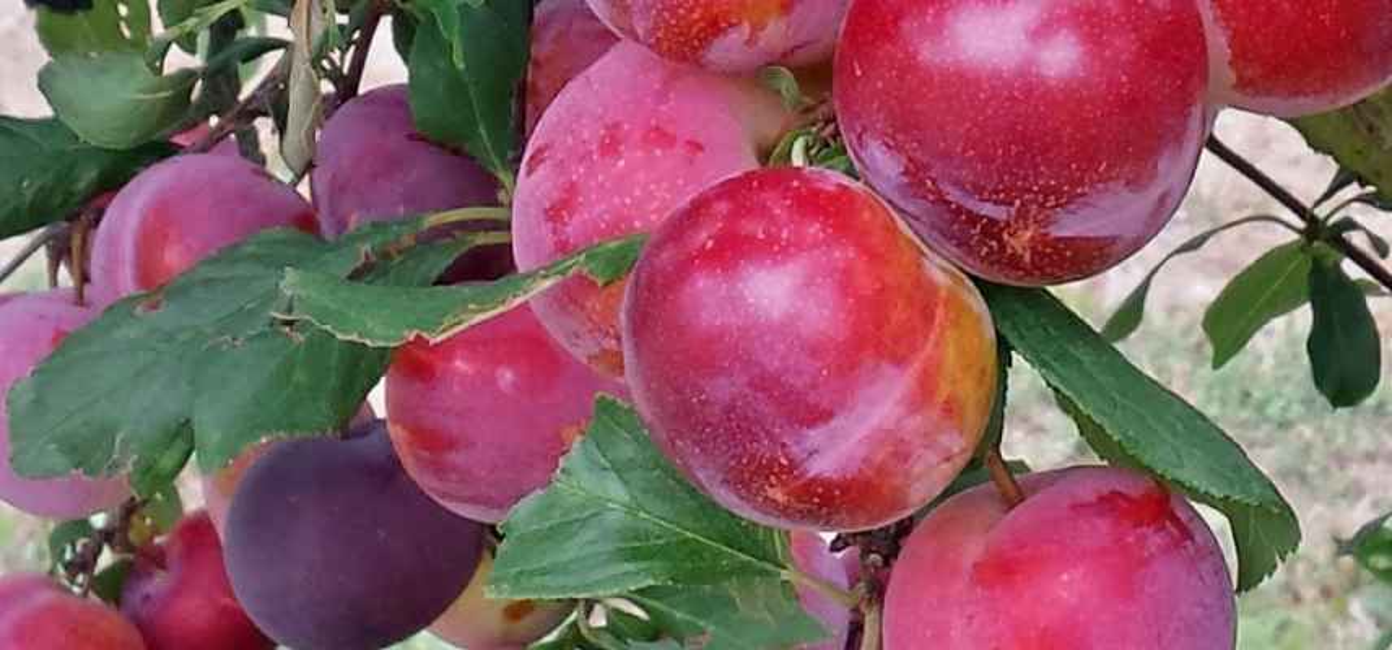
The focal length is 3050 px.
Input: How far does the camera sit from the green leaf at [204, 363], in cm? Answer in JSON.
Output: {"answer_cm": 42.8}
Input: What's the 3D distance the unripe plum at [805, 353] to the green leaf at [204, 363], in cm? Answer in JSON.
Output: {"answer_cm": 13.0}
Input: depth of the point at [182, 340]
Use cm. Answer in JSON.
Output: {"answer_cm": 43.2}
Input: I wonder if the unripe plum at [805, 353] is further away from the camera than the point at [122, 346]. Answer in JSON.
Output: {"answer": false}
Input: Tell me how far into the scene the point at [381, 506] sits, measured from the camera. Use cm. Answer in JSON.
Output: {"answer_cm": 48.0}
Input: What's the distance from my viewpoint to the point at [470, 366], in cm? Answer in JSON.
Output: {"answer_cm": 43.4}
Input: Distance between the point at [182, 340] and the point at [381, 506] please
Use cm. Answer in JSON.
Output: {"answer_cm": 5.9}
